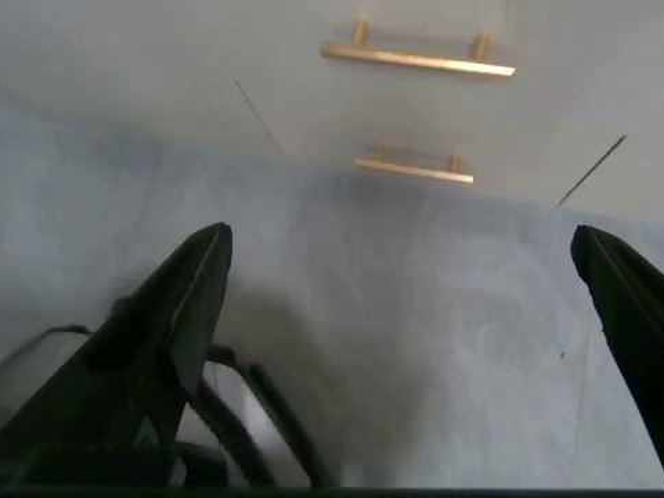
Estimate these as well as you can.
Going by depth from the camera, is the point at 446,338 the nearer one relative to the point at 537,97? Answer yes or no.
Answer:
No
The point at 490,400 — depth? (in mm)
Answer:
657 millimetres
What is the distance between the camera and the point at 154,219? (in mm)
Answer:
811 millimetres
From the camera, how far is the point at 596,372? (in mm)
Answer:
645 millimetres
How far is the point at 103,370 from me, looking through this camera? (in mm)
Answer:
84 millimetres
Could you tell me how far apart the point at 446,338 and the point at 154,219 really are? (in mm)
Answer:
533 millimetres
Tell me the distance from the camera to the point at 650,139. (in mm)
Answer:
433 millimetres
